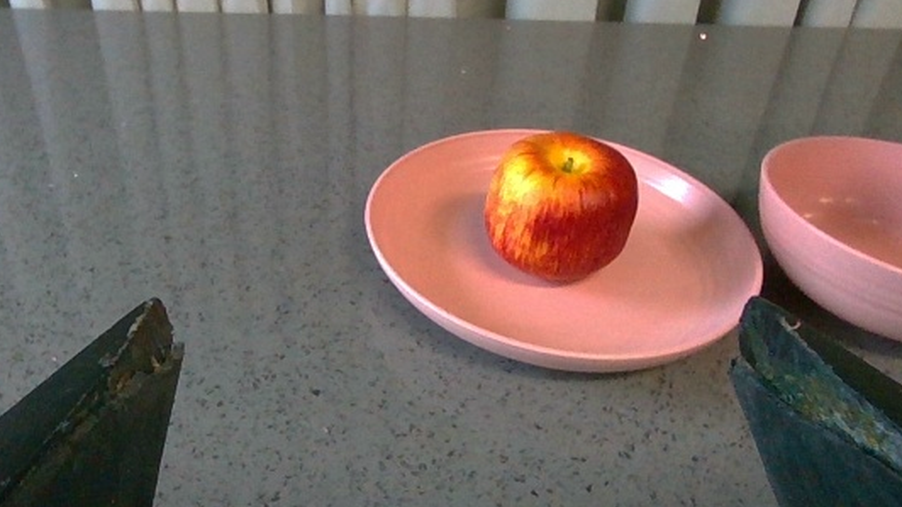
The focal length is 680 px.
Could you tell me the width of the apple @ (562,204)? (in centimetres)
6.8 centimetres

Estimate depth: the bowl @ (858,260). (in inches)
10.9 inches

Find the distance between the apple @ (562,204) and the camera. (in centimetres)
30.2 centimetres

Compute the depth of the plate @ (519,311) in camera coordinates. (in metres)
0.319 metres

